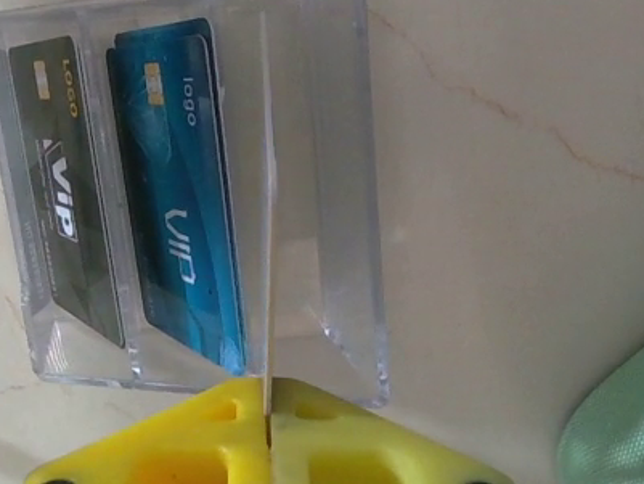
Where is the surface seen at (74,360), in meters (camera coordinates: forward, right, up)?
(0.225, -0.090, -0.043)

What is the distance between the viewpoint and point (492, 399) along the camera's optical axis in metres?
0.228

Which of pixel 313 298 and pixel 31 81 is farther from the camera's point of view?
pixel 313 298

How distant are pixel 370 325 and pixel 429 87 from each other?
0.262ft

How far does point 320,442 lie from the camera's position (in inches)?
2.89

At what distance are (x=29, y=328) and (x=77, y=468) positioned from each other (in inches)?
6.97

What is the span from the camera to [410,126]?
0.651 feet

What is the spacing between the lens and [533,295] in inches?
8.48

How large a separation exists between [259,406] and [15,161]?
16.4 cm

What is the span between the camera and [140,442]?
7.2 cm

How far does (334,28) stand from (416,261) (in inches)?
3.13

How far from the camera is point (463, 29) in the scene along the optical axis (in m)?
0.189

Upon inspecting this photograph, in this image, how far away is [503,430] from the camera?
0.759ft

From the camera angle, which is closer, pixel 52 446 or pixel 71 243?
pixel 71 243

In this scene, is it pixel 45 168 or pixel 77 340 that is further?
pixel 77 340

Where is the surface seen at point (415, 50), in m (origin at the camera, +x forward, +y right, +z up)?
(0.191, 0.028, 0.058)

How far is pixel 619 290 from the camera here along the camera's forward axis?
21.4 centimetres
